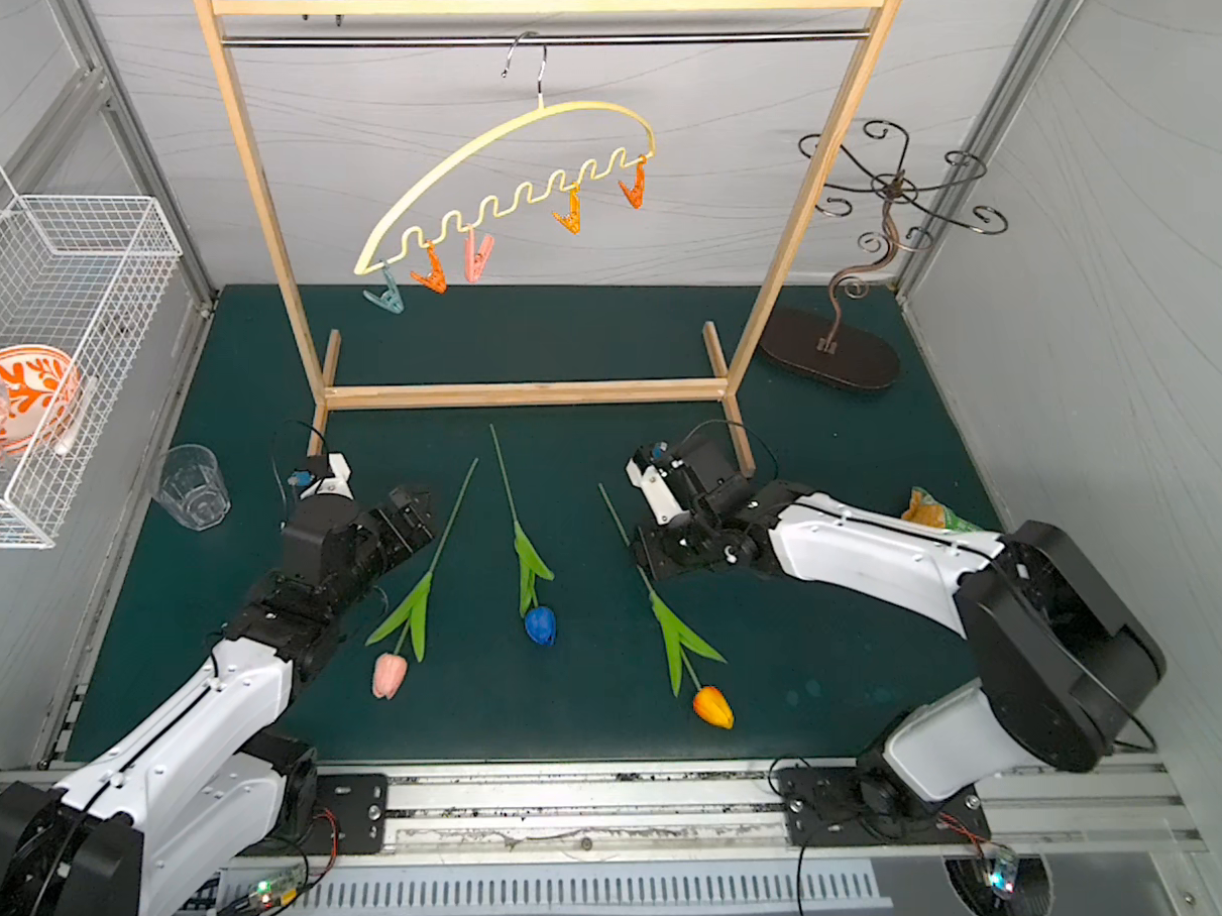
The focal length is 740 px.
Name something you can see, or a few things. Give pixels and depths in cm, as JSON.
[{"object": "blue artificial tulip", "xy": [541, 625], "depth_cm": 85.3}, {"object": "orange artificial tulip", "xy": [710, 706], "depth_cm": 79.6}, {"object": "pink artificial tulip", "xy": [390, 671], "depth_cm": 81.7}, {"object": "white wire basket", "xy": [97, 258], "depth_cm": 82.9}, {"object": "wooden clothes rack", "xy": [330, 392], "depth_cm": 106.1}, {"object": "clear drinking glass", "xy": [191, 488], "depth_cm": 98.1}]
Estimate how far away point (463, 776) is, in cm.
78.5
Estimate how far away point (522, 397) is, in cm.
106.6
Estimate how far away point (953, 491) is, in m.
0.994
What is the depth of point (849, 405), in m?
1.096
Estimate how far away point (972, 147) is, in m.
1.057
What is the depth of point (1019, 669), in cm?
45.2
